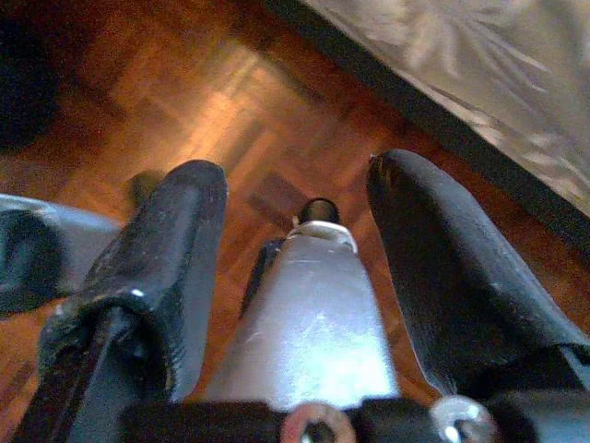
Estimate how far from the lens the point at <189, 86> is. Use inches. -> I'd estimate 24.7 in.
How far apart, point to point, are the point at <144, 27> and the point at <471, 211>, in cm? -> Looks like 70.0 cm.
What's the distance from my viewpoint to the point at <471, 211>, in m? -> 0.066 m from the camera.
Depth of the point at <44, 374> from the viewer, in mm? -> About 57 mm.
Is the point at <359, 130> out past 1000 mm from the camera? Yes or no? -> no
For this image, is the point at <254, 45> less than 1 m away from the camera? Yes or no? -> yes
